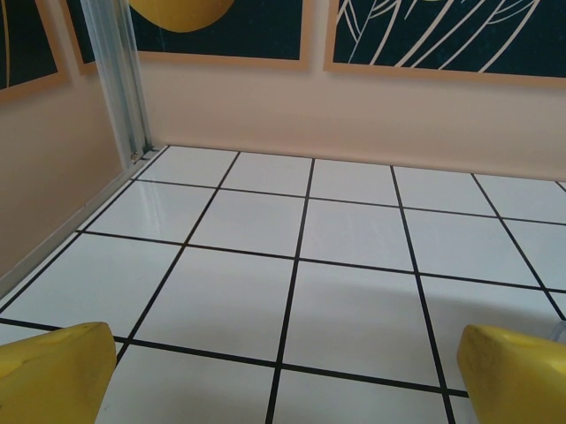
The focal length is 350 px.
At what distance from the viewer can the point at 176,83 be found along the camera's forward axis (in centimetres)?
47.6

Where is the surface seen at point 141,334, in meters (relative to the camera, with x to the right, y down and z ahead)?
(-0.093, 0.080, 0.232)

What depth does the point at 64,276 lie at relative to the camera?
274mm

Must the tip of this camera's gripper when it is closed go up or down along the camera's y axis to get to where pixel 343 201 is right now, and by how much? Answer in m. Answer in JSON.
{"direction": "up", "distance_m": 0.047}

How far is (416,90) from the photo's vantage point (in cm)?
43.5

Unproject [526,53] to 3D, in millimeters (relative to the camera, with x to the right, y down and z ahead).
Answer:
(280, -184, 396)

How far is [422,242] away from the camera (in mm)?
322

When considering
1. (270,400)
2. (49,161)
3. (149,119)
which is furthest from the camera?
(149,119)

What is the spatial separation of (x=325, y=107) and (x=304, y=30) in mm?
96

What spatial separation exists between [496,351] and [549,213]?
37.4cm

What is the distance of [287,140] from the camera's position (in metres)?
0.496

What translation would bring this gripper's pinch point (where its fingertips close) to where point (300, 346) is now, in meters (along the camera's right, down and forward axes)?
(0.011, 0.053, 0.135)

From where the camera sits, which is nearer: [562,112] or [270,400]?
[270,400]

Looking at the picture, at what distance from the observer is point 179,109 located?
49.5 centimetres

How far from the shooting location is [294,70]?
0.445 m

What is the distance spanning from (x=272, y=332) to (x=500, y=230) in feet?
0.826

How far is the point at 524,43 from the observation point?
39.1 cm

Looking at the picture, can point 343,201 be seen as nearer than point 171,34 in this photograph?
Yes

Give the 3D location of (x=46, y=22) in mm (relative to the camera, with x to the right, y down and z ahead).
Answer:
(-241, -197, 355)

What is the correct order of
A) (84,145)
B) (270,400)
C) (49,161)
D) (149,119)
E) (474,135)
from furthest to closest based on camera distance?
(149,119) > (474,135) > (84,145) > (49,161) > (270,400)

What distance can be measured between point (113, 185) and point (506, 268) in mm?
402

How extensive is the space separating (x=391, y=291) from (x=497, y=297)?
0.082 meters

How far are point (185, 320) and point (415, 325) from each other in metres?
0.161

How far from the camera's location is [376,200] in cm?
38.1

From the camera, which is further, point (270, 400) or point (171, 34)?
point (171, 34)

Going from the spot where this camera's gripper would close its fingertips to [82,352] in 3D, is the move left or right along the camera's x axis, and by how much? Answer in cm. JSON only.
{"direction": "left", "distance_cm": 4.8}

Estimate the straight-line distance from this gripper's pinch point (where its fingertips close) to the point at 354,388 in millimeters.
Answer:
138
